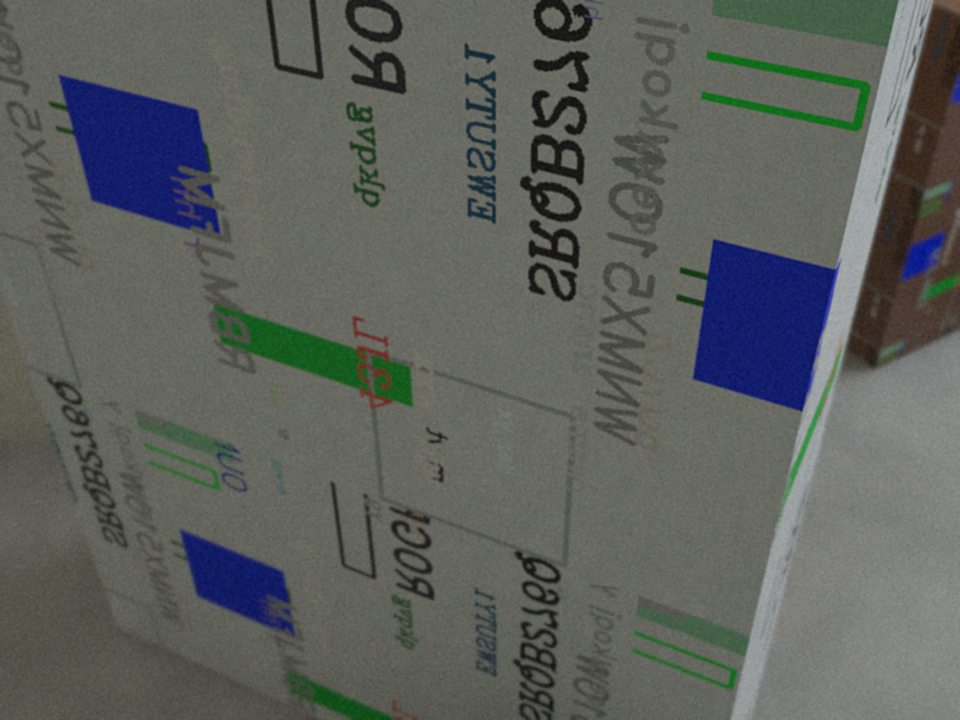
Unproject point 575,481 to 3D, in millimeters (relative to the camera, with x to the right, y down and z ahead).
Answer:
(20, 25, 239)

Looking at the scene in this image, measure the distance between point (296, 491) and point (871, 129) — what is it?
6.77 inches

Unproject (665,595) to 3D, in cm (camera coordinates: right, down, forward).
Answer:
(4.0, 5.1, 24.8)

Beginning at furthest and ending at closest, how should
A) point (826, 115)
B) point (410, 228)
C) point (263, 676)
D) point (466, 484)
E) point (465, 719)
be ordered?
point (263, 676)
point (465, 719)
point (466, 484)
point (410, 228)
point (826, 115)

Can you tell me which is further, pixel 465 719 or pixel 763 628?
pixel 465 719

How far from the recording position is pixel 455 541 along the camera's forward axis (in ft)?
0.89

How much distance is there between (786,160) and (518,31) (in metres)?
0.05

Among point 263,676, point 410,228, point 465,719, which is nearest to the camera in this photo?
point 410,228

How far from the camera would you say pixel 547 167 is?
7.69 inches

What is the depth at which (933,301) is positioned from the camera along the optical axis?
1.567ft

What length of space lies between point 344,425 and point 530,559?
0.05m

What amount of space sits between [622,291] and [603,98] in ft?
0.12

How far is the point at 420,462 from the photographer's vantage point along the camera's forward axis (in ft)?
0.85

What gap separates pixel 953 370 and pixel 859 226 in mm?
316

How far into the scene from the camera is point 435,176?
208mm

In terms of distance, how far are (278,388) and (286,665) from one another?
0.12 m

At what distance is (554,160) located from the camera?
0.636 feet

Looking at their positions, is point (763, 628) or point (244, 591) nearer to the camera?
point (763, 628)

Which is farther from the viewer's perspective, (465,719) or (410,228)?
(465,719)

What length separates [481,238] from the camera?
0.694ft

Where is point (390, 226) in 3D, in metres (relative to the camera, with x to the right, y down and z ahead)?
(-0.017, -0.026, 0.220)

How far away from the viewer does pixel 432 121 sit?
0.20 m

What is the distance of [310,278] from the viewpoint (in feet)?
0.79
